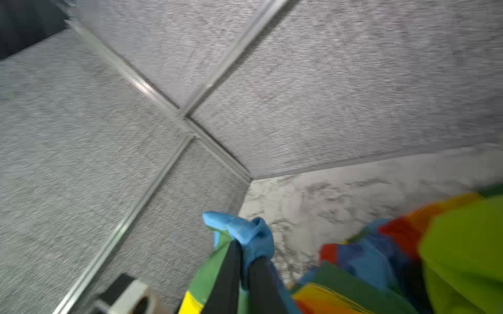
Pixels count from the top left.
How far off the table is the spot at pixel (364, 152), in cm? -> approximately 0.0 cm
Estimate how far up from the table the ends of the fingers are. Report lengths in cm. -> approximately 39.2 cm
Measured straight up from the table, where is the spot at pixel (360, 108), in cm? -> approximately 13.7 cm
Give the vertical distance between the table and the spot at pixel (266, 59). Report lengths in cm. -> approximately 38.7 cm
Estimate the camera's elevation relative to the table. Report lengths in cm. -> approximately 45.7 cm
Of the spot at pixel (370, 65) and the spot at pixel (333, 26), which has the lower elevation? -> the spot at pixel (370, 65)
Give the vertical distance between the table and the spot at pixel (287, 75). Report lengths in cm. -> approximately 31.8 cm
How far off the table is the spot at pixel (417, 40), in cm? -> approximately 23.1 cm
